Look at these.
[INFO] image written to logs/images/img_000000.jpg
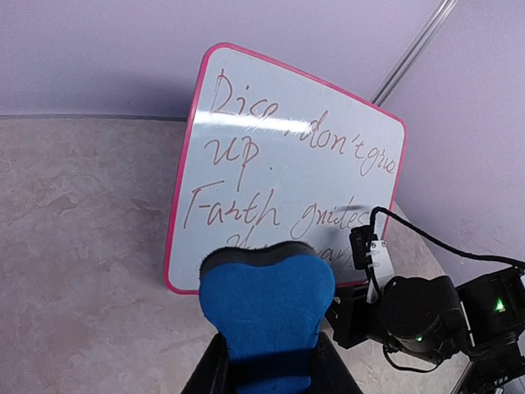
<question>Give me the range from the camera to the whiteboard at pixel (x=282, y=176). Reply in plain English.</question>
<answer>The estimated depth of the whiteboard at pixel (x=282, y=176) from the camera is 357 mm.</answer>
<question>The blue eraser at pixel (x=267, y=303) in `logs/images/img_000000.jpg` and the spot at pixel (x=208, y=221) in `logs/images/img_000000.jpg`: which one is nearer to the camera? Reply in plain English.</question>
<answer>Comparing how far the blue eraser at pixel (x=267, y=303) in `logs/images/img_000000.jpg` and the spot at pixel (x=208, y=221) in `logs/images/img_000000.jpg` are from the camera, the nearer is the blue eraser at pixel (x=267, y=303) in `logs/images/img_000000.jpg`.</answer>
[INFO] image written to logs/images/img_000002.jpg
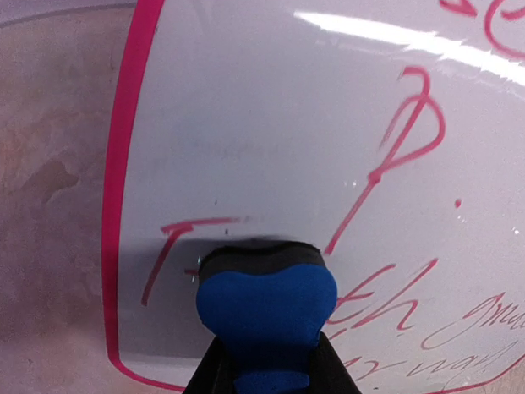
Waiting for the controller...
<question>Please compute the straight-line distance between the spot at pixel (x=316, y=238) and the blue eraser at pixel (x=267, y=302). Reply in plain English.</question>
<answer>The estimated distance from the blue eraser at pixel (x=267, y=302) to the spot at pixel (x=316, y=238) is 24 mm.</answer>
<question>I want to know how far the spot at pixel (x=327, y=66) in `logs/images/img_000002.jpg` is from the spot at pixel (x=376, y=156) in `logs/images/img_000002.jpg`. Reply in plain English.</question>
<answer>The direct distance between the spot at pixel (x=327, y=66) in `logs/images/img_000002.jpg` and the spot at pixel (x=376, y=156) in `logs/images/img_000002.jpg` works out to 27 mm.</answer>
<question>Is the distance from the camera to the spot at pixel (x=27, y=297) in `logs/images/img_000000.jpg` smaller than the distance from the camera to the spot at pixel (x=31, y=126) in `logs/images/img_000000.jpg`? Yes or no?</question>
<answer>yes</answer>
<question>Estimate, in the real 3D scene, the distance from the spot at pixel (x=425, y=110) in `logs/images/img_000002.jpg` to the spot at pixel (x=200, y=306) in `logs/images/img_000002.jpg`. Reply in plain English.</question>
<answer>The 3D distance between the spot at pixel (x=425, y=110) in `logs/images/img_000002.jpg` and the spot at pixel (x=200, y=306) in `logs/images/img_000002.jpg` comes to 79 mm.</answer>
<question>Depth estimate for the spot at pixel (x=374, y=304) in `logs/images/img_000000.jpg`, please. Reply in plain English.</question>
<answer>By my estimate, the spot at pixel (x=374, y=304) in `logs/images/img_000000.jpg` is 307 mm from the camera.</answer>
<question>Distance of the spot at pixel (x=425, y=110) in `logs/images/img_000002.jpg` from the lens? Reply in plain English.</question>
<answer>From where the picture was taken, the spot at pixel (x=425, y=110) in `logs/images/img_000002.jpg` is about 68 mm away.</answer>
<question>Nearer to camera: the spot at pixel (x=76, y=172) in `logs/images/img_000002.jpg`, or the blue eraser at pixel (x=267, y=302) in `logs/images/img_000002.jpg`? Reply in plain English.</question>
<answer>Of the two, the spot at pixel (x=76, y=172) in `logs/images/img_000002.jpg` and the blue eraser at pixel (x=267, y=302) in `logs/images/img_000002.jpg`, the one nearest the camera is the blue eraser at pixel (x=267, y=302) in `logs/images/img_000002.jpg`.</answer>
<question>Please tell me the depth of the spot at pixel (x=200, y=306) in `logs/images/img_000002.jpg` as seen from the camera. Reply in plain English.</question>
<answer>The photo places the spot at pixel (x=200, y=306) in `logs/images/img_000002.jpg` at a depth of 76 mm.</answer>
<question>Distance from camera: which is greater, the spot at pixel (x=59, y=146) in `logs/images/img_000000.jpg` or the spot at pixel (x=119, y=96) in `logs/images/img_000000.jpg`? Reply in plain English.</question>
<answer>Between the spot at pixel (x=59, y=146) in `logs/images/img_000000.jpg` and the spot at pixel (x=119, y=96) in `logs/images/img_000000.jpg`, the one lying at greater depth is the spot at pixel (x=119, y=96) in `logs/images/img_000000.jpg`.</answer>
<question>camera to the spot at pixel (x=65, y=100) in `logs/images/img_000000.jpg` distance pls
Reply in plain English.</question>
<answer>By my estimate, the spot at pixel (x=65, y=100) in `logs/images/img_000000.jpg` is 441 mm from the camera.</answer>
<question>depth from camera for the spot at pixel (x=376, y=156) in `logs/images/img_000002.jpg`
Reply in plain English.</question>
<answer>The spot at pixel (x=376, y=156) in `logs/images/img_000002.jpg` is at a depth of 75 mm.</answer>
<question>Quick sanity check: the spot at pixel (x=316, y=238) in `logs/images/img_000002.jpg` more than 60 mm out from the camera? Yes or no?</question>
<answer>yes</answer>
